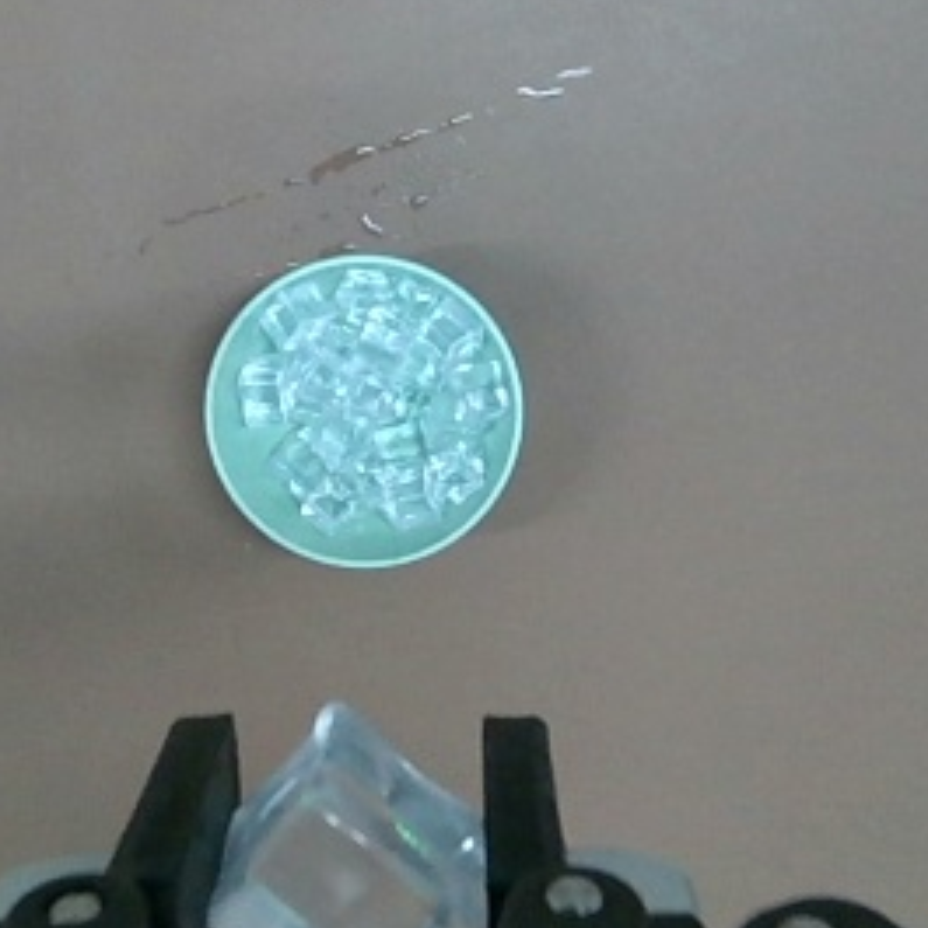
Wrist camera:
Would a computed width ratio of the green bowl seen at (362, 544) over the ice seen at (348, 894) below one be a mistake?
Answer: yes
If a camera's view just spans the ice, would the green bowl seen at (362, 544) at that same distance fit inside it too?
Answer: no
